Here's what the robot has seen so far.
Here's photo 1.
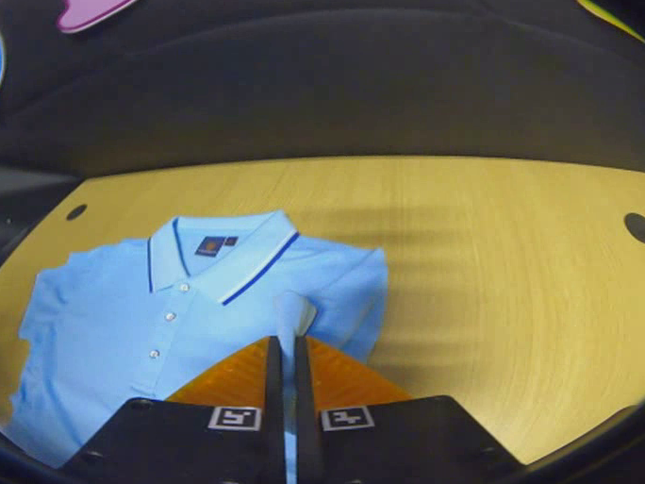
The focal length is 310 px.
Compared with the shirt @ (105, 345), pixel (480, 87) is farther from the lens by 0.043 m.
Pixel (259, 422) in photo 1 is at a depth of 0.068 m.
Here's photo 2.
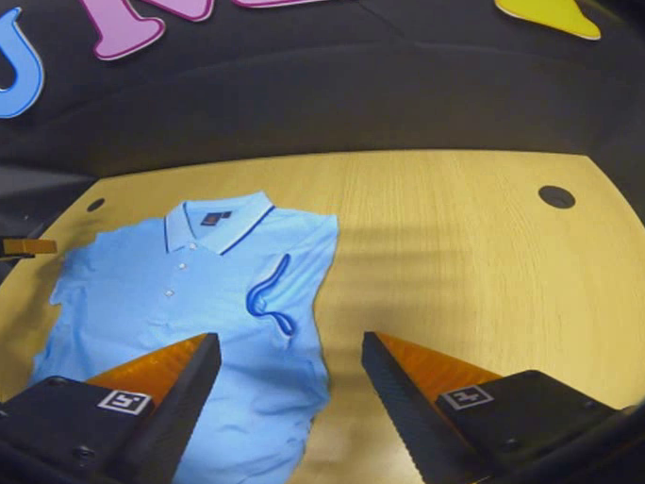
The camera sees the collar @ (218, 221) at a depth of 0.440 m.
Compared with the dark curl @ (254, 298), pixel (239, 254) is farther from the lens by 0.055 m.
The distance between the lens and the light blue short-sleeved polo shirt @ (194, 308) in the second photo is 0.328 m.
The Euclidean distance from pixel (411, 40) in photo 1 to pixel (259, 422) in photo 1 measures 0.354 m.
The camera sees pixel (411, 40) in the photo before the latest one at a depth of 0.237 m.
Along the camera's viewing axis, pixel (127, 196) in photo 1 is 0.454 m out.
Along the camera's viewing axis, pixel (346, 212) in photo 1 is 0.353 m out.
